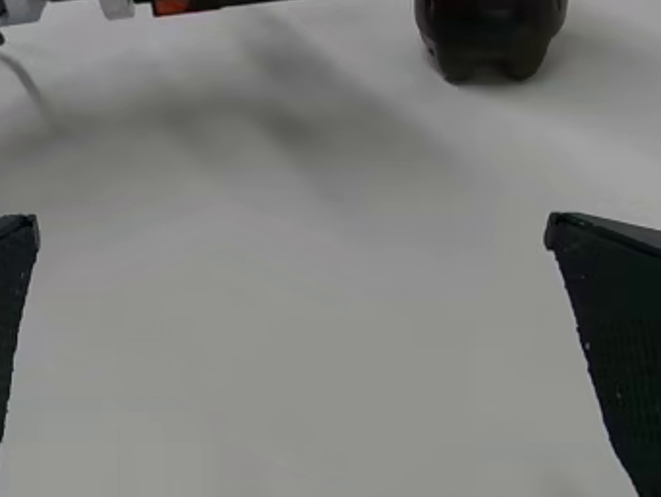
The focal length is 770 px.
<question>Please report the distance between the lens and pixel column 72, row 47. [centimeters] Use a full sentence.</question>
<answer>The distance from the camera to pixel column 72, row 47 is 36 centimeters.</answer>
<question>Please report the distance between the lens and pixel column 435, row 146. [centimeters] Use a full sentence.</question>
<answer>The distance from the camera to pixel column 435, row 146 is 29 centimeters.</answer>
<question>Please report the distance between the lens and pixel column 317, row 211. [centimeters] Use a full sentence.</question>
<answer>The distance from the camera to pixel column 317, row 211 is 27 centimeters.</answer>
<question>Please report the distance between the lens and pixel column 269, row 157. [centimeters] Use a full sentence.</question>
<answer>The distance from the camera to pixel column 269, row 157 is 29 centimeters.</answer>
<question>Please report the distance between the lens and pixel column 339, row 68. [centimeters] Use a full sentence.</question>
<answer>The distance from the camera to pixel column 339, row 68 is 33 centimeters.</answer>
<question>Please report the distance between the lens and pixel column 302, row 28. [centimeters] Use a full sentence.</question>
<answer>The distance from the camera to pixel column 302, row 28 is 35 centimeters.</answer>
